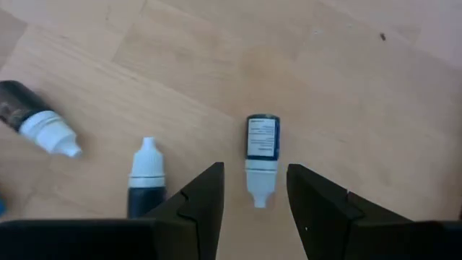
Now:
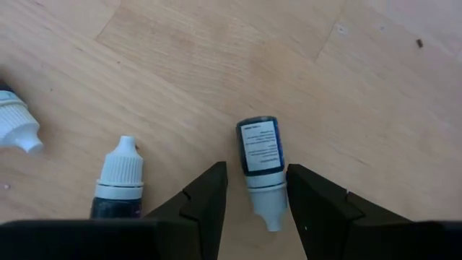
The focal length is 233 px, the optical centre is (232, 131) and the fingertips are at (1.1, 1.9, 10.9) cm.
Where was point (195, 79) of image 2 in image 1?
[198, 86]
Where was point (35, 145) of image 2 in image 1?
[76, 152]
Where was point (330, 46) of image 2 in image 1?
[307, 46]
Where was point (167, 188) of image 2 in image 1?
[183, 177]
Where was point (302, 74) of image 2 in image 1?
[286, 72]
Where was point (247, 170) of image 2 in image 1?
[246, 153]
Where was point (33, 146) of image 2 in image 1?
[75, 153]
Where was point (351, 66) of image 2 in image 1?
[326, 61]
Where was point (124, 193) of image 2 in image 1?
[152, 182]
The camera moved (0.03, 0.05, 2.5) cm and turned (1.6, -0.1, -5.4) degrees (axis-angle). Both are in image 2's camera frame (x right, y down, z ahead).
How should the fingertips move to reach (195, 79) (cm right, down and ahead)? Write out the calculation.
In image 1: (198, 86)
Lens distortion: small
Without the rotation = (198, 86) rotated by (-1.6, 0.1, 5.4) degrees = (203, 90)
Parallax in y = 90 − 79 = 11 px
Pixels from centre = 90 − 131 = -41 px
Depth = (focal length × move down − pixels from centre × move ahead) ÷ parallax = (233 × 0.05 − (-41) × 2.5) ÷ 11 = (11.65 − (-102.5)) ÷ 11 = 114.15 ÷ 11 = 10.4 cm
Right of the camera = (x − centre x) × depth ÷ focal length = (195 − 232) × 10.4 ÷ 233 = -1.7 cm
Down from the camera = (y − centre y) × depth ÷ focal length = (79 − 131) × 10.4 ÷ 233 = -2.3 cm
From the fingertips = (right, down, depth) − fingertips = (-1.7, -2.3, 10.4) − (1.1, 1.9, 10.9) = (-2.8, -4.2, -0.5) cm
Would the fingertips close on that exact spot? no
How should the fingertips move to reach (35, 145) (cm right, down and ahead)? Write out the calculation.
In image 1: (76, 152)
Lens distortion: small
Without the rotation = (76, 152) rotated by (-1.6, 0.1, 5.4) degrees = (75, 144)
Parallax in x = 75 − 35 = 40 px
Pixels from centre = 75 − 232 = -157 px
Depth = (focal length × move right − pixels from centre × move ahead) ÷ parallax = (233 × 0.03 − (-157) × 2.5) ÷ 40 = (6.99 − (-392.5)) ÷ 40 = 399.49 ÷ 40 = 10.0 cm
Right of the camera ≈ -8.6 cm
Down from the camera ≈ 0.6 cm
From the fingertips = (right, down, depth) − fingertips = (-8.6, 0.6, 10.0) − (1.1, 1.9, 10.9) = (-9.7, -1.3, -0.9) cm
Would the fingertips close on that exact spot? no
